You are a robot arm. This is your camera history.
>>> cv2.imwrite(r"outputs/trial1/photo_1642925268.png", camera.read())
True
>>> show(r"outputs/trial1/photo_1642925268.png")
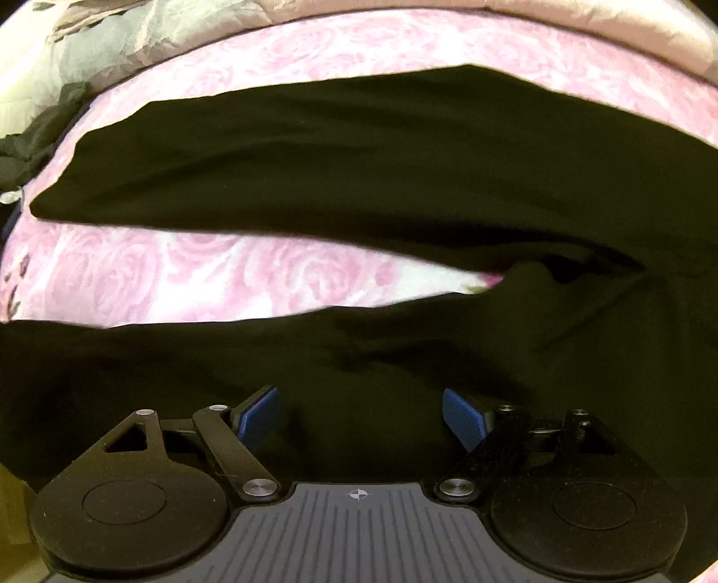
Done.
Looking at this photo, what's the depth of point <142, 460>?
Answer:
2.3 in
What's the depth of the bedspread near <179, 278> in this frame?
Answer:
8.7 in
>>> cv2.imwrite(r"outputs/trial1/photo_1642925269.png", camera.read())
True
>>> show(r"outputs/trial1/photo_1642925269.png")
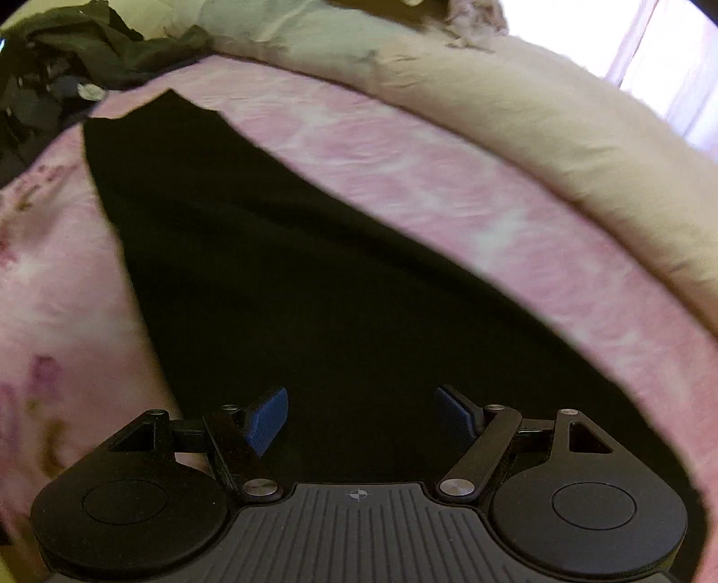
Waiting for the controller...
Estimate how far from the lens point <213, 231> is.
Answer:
11.5 in
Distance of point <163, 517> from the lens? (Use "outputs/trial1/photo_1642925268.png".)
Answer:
1.8 in
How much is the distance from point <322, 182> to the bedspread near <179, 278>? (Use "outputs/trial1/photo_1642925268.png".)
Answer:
4.9 in
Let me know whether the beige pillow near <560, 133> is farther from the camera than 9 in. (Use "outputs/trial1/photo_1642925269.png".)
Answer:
yep
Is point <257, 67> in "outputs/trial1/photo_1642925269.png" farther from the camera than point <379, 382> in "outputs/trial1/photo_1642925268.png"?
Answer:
yep
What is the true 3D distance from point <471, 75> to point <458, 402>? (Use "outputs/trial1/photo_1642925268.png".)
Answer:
11.5 in
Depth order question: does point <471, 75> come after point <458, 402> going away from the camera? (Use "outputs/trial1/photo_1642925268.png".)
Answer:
yep
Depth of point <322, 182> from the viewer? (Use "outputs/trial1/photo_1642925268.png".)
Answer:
8.8 in
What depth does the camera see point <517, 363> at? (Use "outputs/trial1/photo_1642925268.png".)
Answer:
5.5 in
